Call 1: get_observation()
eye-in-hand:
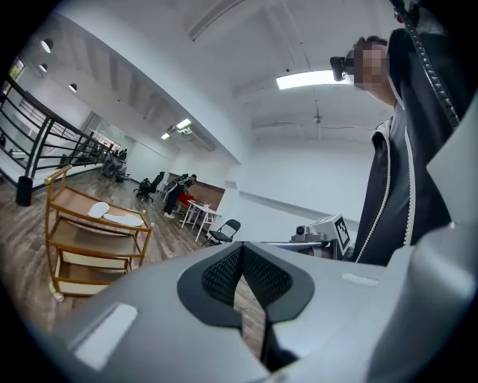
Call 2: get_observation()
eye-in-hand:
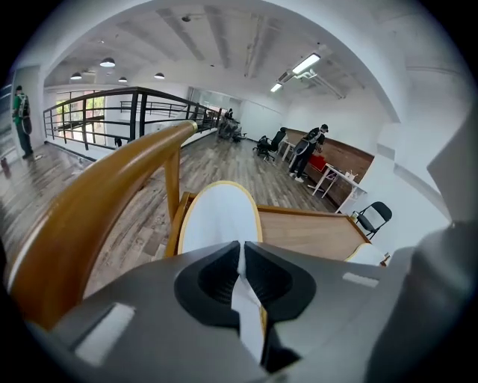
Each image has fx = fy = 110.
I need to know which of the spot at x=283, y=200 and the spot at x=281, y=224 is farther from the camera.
The spot at x=283, y=200.

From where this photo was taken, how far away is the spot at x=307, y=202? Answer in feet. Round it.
6 feet.

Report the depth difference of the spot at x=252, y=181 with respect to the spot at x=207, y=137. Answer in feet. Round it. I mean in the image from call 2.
-6 feet.

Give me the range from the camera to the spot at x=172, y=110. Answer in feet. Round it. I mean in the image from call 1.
11 feet.

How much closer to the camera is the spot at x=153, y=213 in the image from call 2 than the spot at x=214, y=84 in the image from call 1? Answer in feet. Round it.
3 feet.

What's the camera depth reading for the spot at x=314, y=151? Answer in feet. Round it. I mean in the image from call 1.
7 feet.

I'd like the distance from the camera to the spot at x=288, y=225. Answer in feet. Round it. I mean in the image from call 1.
7 feet.

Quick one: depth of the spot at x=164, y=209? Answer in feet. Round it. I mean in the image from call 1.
10 feet.

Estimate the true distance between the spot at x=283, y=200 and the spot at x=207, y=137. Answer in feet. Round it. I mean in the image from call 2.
11 feet.

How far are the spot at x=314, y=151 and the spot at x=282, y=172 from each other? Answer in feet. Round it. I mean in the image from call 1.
3 feet.

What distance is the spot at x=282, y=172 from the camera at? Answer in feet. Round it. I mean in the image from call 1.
8 feet.

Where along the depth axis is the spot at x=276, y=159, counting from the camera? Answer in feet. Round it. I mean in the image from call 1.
8 feet.

